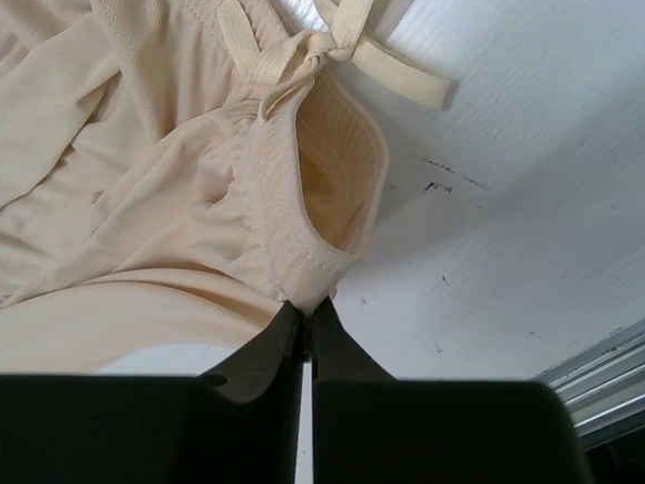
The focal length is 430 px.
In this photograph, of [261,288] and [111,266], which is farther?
[111,266]

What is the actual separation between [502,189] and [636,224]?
6.4 centimetres

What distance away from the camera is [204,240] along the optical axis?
0.262 m

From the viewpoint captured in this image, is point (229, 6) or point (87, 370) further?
point (87, 370)

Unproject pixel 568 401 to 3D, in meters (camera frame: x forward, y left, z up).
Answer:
(0.262, -0.153, -0.100)

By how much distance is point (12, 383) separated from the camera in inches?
1.31

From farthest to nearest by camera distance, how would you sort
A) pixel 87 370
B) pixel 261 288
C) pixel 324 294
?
pixel 87 370, pixel 261 288, pixel 324 294

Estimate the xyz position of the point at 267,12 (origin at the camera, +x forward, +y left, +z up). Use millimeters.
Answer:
(203, 26, 107)

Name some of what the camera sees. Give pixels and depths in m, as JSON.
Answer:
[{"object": "gathered waistband", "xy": [297, 245], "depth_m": 0.138}, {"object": "tied drawstring", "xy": [362, 45], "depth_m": 0.199}]

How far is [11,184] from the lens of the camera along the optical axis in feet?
0.962

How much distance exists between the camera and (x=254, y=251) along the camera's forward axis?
24.9cm

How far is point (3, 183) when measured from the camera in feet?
0.965

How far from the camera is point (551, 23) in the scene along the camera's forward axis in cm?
18.0

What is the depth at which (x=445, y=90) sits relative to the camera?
20.0 centimetres

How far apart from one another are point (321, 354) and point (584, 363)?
0.221m

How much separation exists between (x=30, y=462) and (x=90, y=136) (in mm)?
270

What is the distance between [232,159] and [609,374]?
9.75 inches

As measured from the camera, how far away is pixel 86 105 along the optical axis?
25.0 centimetres
